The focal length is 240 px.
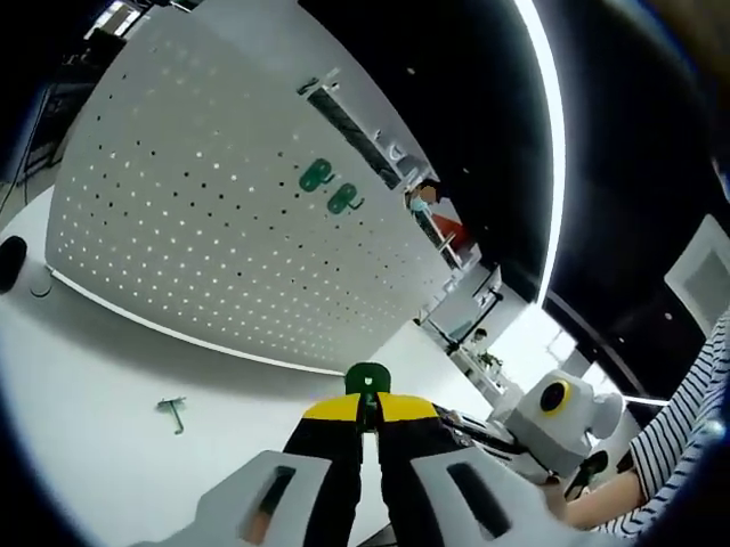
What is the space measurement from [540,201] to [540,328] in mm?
3107

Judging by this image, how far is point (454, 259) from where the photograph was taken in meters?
4.08

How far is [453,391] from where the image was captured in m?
1.15

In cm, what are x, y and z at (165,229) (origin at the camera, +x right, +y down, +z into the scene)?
(-23.4, -6.0, 20.4)

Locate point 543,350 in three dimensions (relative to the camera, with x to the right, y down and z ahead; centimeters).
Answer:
(377.3, 148.7, 400.3)

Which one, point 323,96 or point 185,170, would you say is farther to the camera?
point 323,96

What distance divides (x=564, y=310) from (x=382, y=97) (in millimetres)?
5194

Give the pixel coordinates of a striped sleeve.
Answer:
[681,439]

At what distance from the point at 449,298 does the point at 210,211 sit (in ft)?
15.82

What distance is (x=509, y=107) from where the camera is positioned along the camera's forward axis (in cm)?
165.1

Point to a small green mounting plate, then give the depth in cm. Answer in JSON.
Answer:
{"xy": [366, 380], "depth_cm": 12.4}

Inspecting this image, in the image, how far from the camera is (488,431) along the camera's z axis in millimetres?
134

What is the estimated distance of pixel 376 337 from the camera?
0.54 meters

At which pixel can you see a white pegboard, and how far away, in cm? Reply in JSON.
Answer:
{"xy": [217, 218], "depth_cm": 23.5}

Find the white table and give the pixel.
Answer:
(91, 399)

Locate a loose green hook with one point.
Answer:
(173, 411)

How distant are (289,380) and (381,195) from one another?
368 mm

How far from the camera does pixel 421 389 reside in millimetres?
864

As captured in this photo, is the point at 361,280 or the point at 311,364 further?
the point at 311,364

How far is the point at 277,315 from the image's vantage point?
0.36m

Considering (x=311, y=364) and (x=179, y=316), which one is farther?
(x=311, y=364)

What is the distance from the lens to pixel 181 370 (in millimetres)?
249
